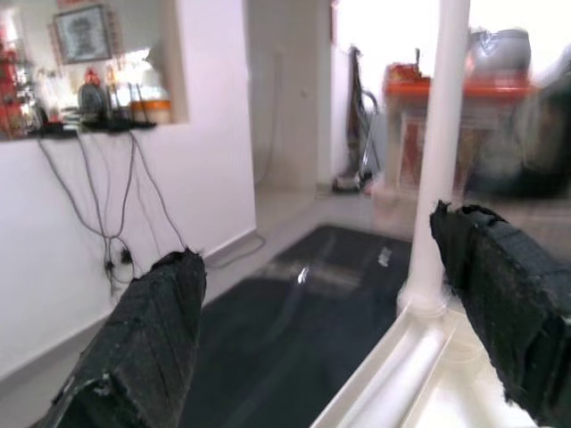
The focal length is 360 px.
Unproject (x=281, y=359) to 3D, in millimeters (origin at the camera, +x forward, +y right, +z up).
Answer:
(356, -4, -149)

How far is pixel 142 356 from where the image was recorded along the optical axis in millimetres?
65

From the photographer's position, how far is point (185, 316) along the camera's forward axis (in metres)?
0.086

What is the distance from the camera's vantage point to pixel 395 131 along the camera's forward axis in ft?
2.993

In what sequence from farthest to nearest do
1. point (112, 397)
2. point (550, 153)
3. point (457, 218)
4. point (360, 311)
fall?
point (550, 153), point (360, 311), point (457, 218), point (112, 397)

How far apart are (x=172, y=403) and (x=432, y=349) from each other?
345mm

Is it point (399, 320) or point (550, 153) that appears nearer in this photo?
point (399, 320)

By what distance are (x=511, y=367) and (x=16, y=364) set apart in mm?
1348

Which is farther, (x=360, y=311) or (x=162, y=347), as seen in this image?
(x=360, y=311)

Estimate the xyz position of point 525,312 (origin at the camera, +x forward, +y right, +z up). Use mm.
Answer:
(66, 44, -19)

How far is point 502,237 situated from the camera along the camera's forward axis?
0.078m

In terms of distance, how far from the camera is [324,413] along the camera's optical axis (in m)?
0.284

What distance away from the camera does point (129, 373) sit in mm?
61

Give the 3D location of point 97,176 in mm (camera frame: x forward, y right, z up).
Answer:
(1176, -617, 111)

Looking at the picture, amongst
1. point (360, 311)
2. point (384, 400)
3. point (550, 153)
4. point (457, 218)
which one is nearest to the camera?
point (457, 218)

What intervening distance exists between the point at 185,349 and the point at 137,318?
19mm

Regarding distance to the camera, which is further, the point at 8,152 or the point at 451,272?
the point at 8,152

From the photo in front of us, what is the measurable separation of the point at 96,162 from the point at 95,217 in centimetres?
18.3

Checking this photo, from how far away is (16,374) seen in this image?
1039 mm

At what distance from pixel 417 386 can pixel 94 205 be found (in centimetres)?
115.7

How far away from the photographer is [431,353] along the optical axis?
0.354m

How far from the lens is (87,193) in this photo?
45.51 inches

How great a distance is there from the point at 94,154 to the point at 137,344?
1.251 metres
